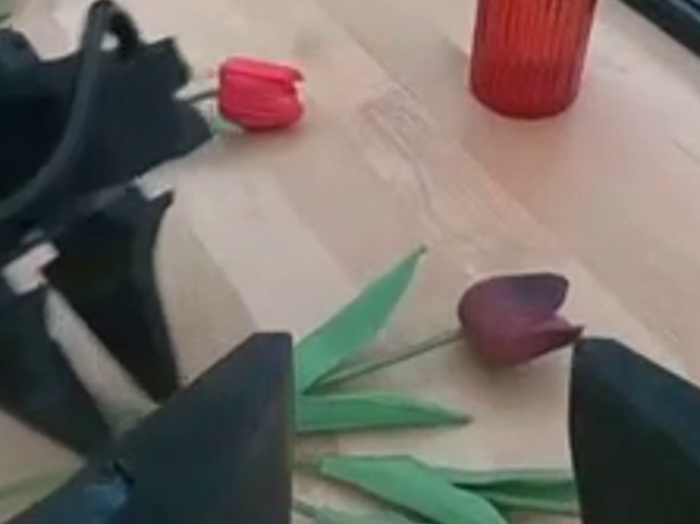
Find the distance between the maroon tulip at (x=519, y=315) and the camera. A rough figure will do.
approx. 399 mm
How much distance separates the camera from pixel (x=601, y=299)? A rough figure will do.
approx. 446 mm
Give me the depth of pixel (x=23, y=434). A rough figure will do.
approx. 397 mm
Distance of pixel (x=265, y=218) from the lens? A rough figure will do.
approx. 477 mm
